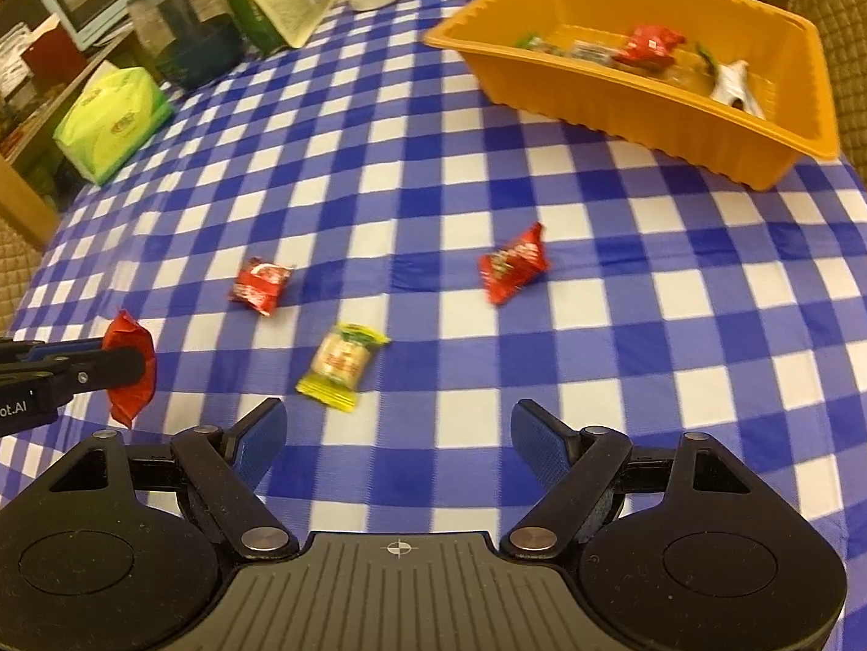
How much is the width of the red candy located at (513, 267) in millimeters?
21 mm
What's the distance from my viewpoint to the red candy located at (513, 267) in millimeters?
222 mm
Distance, the red candy located at (513, 267) to the orange plastic tray located at (557, 1) in millimeters?
314 mm
